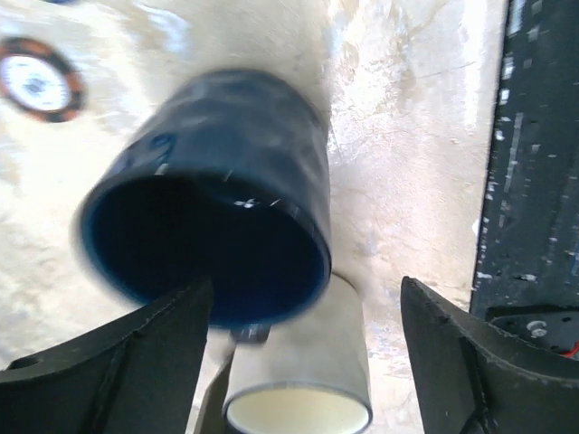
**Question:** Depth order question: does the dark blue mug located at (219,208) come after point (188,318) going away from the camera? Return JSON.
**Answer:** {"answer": true}

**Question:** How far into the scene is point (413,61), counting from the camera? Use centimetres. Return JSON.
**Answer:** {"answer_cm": 16.9}

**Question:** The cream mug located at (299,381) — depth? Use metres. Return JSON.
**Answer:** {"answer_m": 0.200}

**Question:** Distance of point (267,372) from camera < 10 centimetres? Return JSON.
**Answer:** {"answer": false}

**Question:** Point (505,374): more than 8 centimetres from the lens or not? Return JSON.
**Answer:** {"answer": false}

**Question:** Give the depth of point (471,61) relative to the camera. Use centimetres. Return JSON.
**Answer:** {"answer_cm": 16.6}

